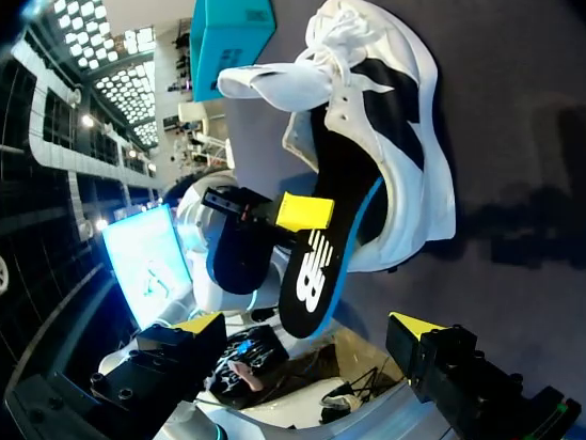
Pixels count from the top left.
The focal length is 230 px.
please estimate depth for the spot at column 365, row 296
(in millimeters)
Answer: 337 mm
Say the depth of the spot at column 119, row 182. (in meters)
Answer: 5.243 m
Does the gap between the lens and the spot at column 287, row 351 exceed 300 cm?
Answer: no
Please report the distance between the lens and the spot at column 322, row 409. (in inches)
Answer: 59.7 in
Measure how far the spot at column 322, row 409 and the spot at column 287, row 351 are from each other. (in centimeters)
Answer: 86.5 cm
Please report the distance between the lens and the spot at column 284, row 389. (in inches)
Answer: 95.0 in
